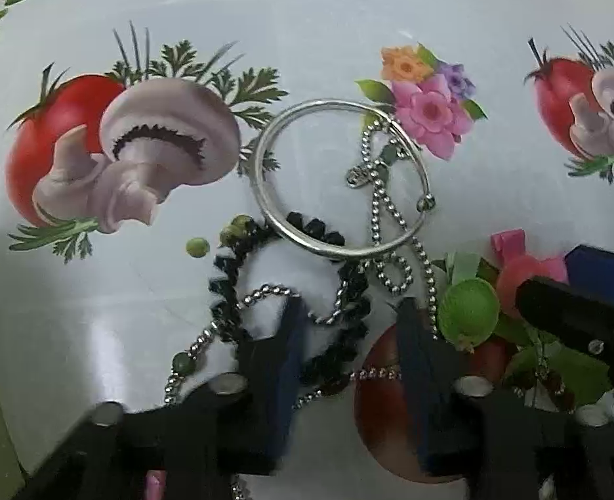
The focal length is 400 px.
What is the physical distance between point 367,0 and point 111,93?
12.5 cm

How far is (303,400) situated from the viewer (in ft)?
0.415

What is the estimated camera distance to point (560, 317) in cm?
10.7

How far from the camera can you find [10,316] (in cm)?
12.0

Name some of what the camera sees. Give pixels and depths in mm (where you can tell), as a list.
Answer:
- silver bangle [342,181]
- black bead bracelet [348,332]
- green hat clip [468,307]: 132 mm

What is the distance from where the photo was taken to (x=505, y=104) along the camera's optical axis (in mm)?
164

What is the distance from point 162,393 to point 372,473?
0.245 feet

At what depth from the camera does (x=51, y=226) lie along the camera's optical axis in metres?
0.128

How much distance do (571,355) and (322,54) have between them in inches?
6.62

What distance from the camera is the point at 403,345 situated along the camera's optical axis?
10.1 cm

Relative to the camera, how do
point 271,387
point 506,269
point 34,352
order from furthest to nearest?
point 506,269 > point 34,352 > point 271,387

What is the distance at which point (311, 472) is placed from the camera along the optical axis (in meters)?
0.121

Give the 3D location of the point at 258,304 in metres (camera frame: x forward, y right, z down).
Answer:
(0.132, -0.016, 0.018)

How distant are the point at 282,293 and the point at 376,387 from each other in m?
0.045

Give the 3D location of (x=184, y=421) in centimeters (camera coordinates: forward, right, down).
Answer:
(7.2, -2.4, 3.4)

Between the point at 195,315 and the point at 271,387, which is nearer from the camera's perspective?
the point at 271,387

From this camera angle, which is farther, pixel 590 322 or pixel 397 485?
pixel 397 485

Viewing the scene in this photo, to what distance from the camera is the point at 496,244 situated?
0.478 ft
